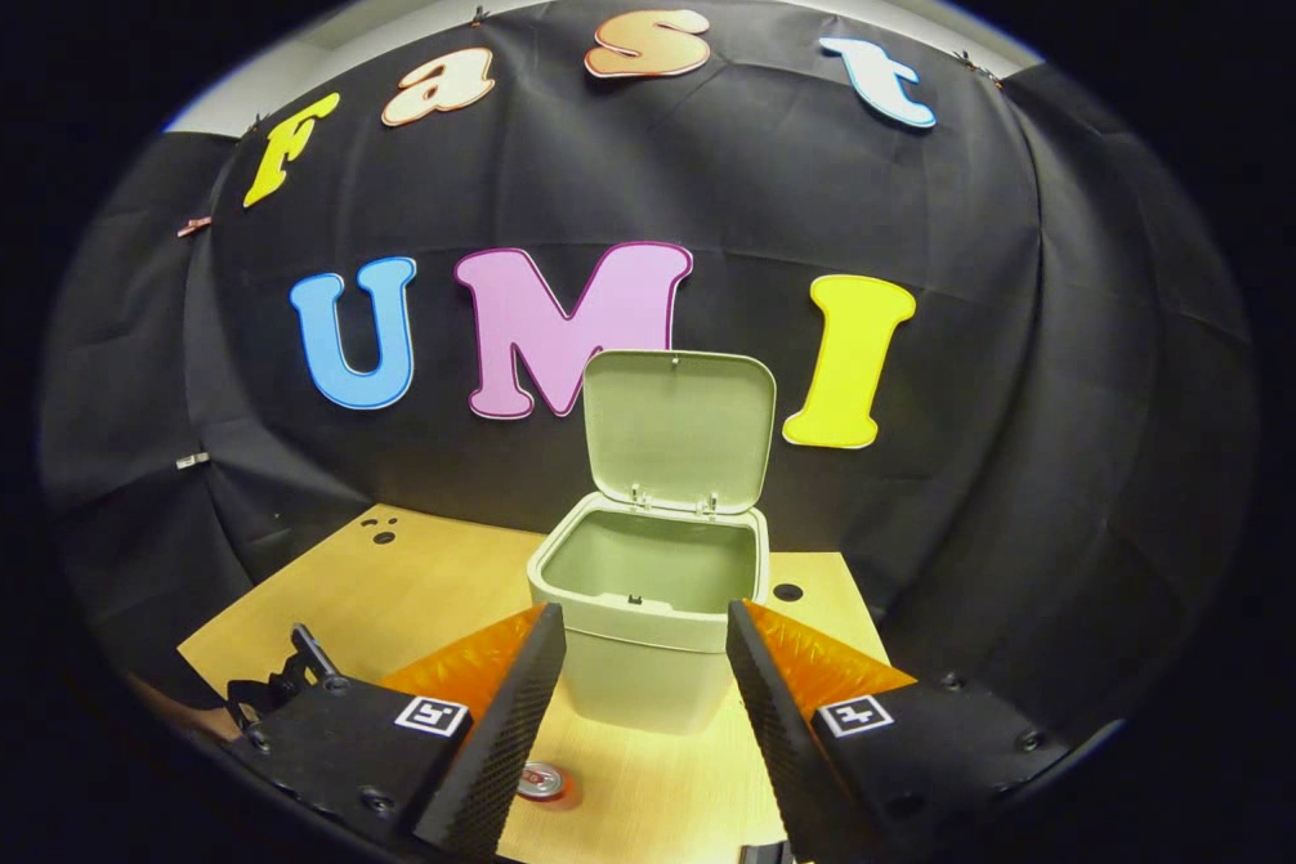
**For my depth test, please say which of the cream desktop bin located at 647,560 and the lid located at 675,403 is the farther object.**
cream desktop bin

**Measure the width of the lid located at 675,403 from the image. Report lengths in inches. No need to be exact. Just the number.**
7

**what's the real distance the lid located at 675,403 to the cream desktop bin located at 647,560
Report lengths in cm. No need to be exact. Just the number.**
24

